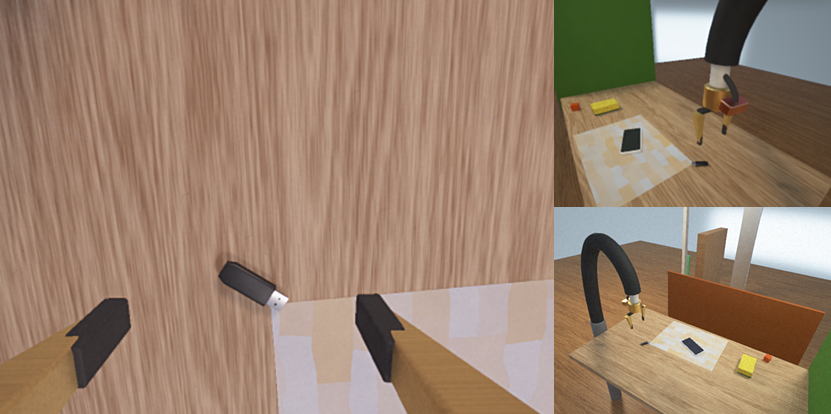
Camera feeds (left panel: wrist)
<question>Tell me the distance from the viewpoint to pixel (x=176, y=56).
1. 22 cm
2. 11 cm</question>
<answer>1</answer>
<question>Estimate the distance between the camera and the USB stick near (x=251, y=286).
1. 23 cm
2. 15 cm
3. 36 cm</question>
<answer>1</answer>
<question>Is it the case that pixel (x=117, y=23) lies farther from the camera than pixel (x=266, y=362)?
1. Yes
2. No</question>
<answer>2</answer>
<question>how far between pixel (x=316, y=375) and the USB stick near (x=251, y=286)
1. 9 cm
2. 18 cm
3. 5 cm</question>
<answer>1</answer>
<question>Based on this photo, what's the distance between pixel (x=117, y=23) and pixel (x=176, y=56)?
1. 4 cm
2. 7 cm</question>
<answer>1</answer>
<question>For the log: distance between pixel (x=225, y=70) and pixel (x=266, y=362)?
1. 41 cm
2. 79 cm
3. 21 cm</question>
<answer>3</answer>
<question>What's the distance from my viewpoint to pixel (x=225, y=70)?
1. 22 cm
2. 48 cm
3. 15 cm
4. 32 cm</question>
<answer>1</answer>
